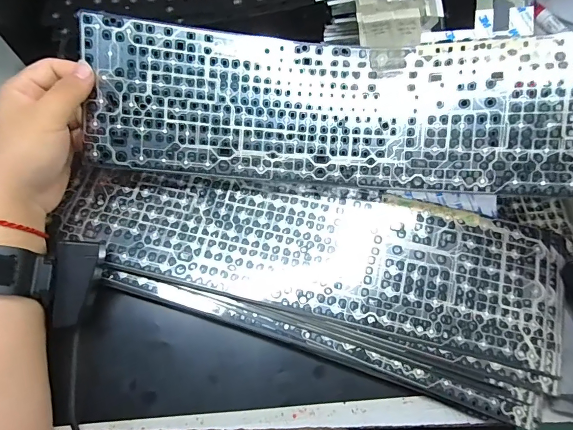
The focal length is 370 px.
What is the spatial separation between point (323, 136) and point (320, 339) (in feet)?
0.577

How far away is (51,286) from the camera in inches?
11.74

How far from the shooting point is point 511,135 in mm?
298

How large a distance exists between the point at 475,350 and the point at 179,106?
32.3 centimetres

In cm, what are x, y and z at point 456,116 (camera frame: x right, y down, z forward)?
(14.0, -8.0, 31.1)

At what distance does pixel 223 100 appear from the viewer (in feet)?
1.100

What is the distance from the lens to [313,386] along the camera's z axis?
0.306 metres

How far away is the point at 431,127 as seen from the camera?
31.6 centimetres

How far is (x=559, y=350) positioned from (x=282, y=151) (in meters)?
0.283

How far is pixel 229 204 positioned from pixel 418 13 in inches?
9.82

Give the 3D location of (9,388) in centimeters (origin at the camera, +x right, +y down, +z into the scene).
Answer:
(-20.0, 12.5, 26.3)

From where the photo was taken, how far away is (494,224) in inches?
13.04

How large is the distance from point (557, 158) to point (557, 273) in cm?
10.3

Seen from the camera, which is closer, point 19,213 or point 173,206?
point 19,213

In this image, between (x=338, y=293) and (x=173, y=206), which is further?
(x=173, y=206)

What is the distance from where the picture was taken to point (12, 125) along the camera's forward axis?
11.38 inches

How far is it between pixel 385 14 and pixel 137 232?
0.299 meters

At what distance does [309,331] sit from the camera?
0.310 meters

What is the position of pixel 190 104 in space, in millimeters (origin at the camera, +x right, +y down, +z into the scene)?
(-84, -95, 334)

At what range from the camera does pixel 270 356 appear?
0.313 m
